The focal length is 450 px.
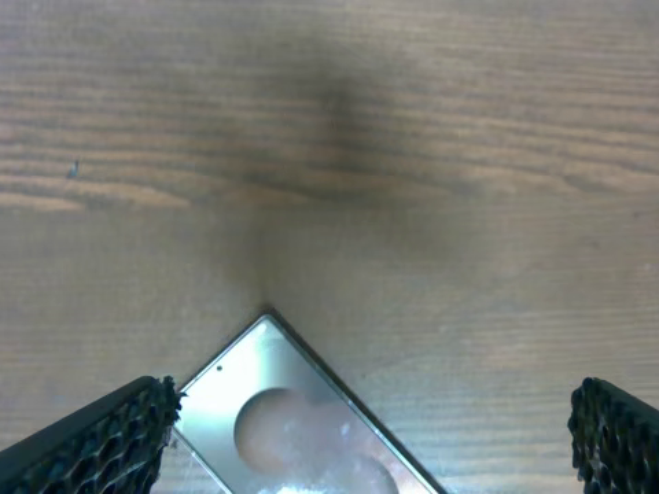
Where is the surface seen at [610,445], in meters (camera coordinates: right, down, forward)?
(0.055, 0.039, 0.081)

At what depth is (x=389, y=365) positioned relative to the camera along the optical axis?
258 mm

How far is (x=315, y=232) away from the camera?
0.27m

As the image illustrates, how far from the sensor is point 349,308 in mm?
265

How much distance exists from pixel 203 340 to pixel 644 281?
278mm

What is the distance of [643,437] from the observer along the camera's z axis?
0.07 m

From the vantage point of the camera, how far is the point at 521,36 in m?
0.30

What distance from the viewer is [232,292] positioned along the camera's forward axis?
10.46 inches

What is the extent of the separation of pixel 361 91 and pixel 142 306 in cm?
18.9

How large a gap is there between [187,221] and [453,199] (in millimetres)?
164

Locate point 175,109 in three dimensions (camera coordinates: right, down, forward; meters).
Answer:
(-0.095, -0.086, 0.288)

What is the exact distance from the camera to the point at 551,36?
305mm

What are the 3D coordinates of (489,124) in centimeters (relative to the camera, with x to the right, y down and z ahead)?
(10.8, -8.3, 29.0)

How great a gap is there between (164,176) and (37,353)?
11.9cm

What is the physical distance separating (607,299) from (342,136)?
199mm

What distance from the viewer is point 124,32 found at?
298 millimetres

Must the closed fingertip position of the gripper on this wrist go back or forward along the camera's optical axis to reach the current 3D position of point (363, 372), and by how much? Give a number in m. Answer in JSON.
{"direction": "forward", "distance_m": 0.162}

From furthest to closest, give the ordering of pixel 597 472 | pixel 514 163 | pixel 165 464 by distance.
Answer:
pixel 514 163
pixel 165 464
pixel 597 472

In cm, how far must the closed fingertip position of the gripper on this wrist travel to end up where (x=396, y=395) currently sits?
17.1

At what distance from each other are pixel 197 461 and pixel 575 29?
1.234ft

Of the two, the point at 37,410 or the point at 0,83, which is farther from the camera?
the point at 0,83

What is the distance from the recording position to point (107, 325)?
0.857 ft

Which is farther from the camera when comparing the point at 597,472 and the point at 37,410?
the point at 37,410

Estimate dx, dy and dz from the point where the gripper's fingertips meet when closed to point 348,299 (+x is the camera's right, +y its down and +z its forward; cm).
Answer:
(0.3, -0.2, 17.1)

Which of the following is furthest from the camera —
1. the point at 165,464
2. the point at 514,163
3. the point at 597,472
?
the point at 514,163

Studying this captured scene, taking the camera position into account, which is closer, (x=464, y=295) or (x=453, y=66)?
(x=464, y=295)

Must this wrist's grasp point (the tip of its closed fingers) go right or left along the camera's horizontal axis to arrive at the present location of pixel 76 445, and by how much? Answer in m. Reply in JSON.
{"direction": "left", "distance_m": 0.049}
